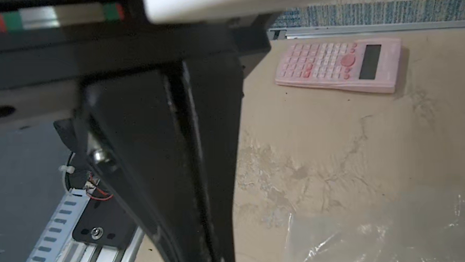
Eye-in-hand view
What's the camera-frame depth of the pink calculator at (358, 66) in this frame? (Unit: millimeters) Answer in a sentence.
Relative to the camera, the pink calculator at (358, 66) sits at a depth of 446 mm.
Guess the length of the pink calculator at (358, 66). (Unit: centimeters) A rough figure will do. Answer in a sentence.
Measured end to end, the pink calculator at (358, 66) is approximately 15 cm.
